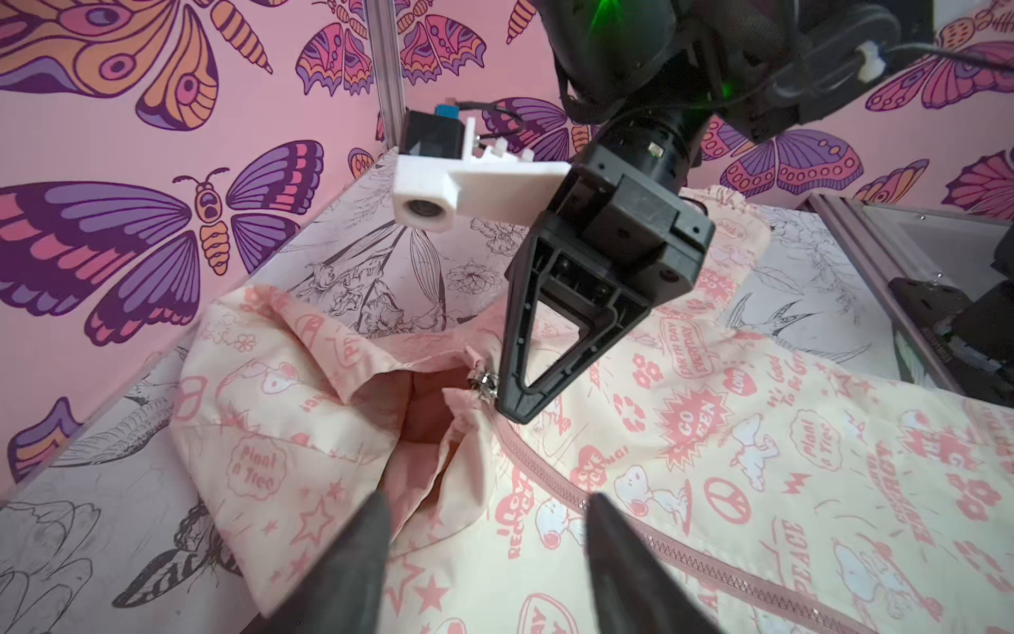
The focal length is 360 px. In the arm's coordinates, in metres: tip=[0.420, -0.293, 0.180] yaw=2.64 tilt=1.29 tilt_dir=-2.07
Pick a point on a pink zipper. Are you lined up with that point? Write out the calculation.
Pink zipper: at (772, 597)
Where the gripper would land if it went straight down: (489, 620)
Gap right in the picture ≈ 0.176 m
Gap up in the picture ≈ 0.012 m
Picture right, in the arm's axes = (cos(yaw), sin(yaw)) = (cos(2.64), sin(2.64)) = (-0.877, 0.481)
Picture up, in the arm's axes = (-sin(yaw), cos(yaw)) = (-0.481, -0.877)
Move = gap right × picture right + gap up × picture up = 0.176 × (-0.877, 0.481) + 0.012 × (-0.481, -0.877) = (-0.160, 0.074) m
Target = tip + move = (0.420, -0.293) + (-0.160, 0.074) = (0.260, -0.219) m
Distance to move = √((-0.160)² + 0.074²) = 0.176 m
Lined up (within 0.02 m)? 0.176 ≥ 0.02, so no
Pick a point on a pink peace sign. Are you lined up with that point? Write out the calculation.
Pink peace sign: at (726, 498)
Where the gripper would land if it went straight down: (489, 620)
Gap right in the picture ≈ 0.172 m
Gap up in the picture ≈ 0.066 m
Picture right, in the arm's axes = (cos(yaw), sin(yaw)) = (cos(2.64), sin(2.64)) = (-0.877, 0.481)
Picture up, in the arm's axes = (-sin(yaw), cos(yaw)) = (-0.481, -0.877)
Move = gap right × picture right + gap up × picture up = 0.172 × (-0.877, 0.481) + 0.066 × (-0.481, -0.877) = (-0.183, 0.025) m
Target = tip + move = (0.420, -0.293) + (-0.183, 0.025) = (0.237, -0.268) m
Distance to move = √((-0.183)² + 0.025²) = 0.185 m
Lined up (within 0.02 m)? 0.185 ≥ 0.02, so no
